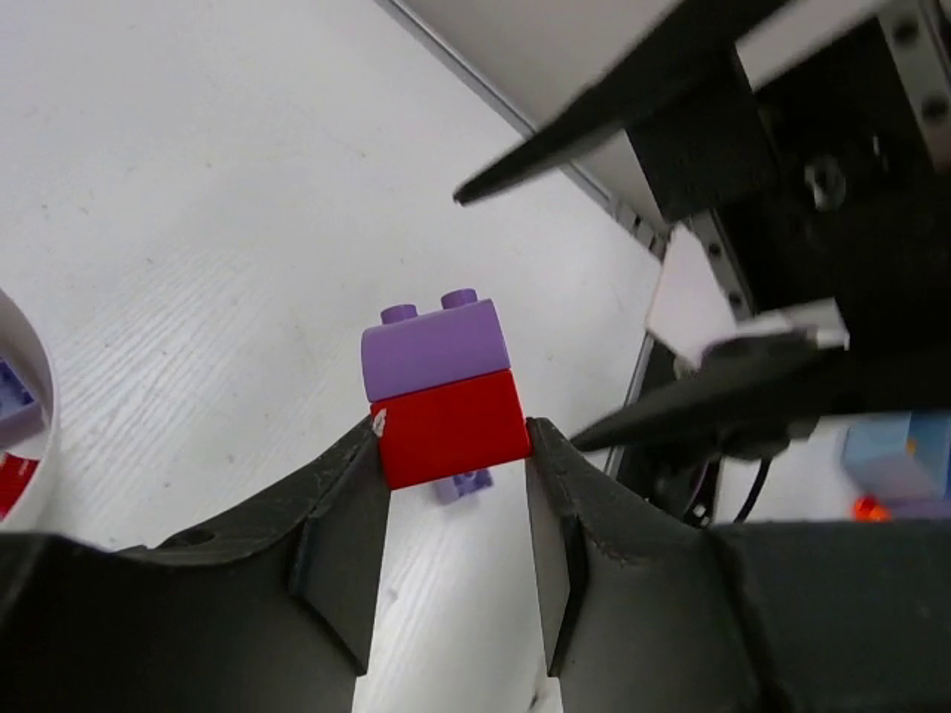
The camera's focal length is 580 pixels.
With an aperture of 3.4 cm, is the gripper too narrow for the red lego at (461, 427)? Nope.
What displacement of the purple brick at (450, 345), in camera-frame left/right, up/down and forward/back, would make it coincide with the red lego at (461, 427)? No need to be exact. 0 cm right / 2 cm down / 0 cm back.
